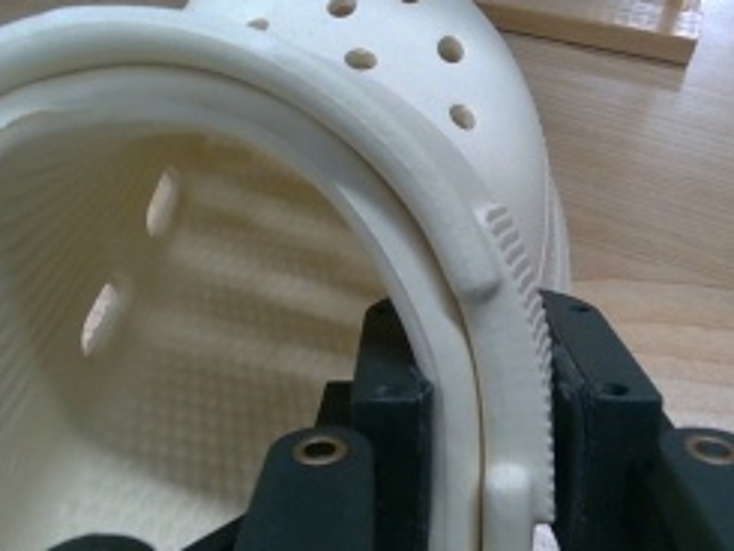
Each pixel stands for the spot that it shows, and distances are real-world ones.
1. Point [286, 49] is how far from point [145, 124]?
2.2 centimetres
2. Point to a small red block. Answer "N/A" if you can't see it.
N/A
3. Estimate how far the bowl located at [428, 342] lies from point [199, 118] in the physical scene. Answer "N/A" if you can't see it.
N/A
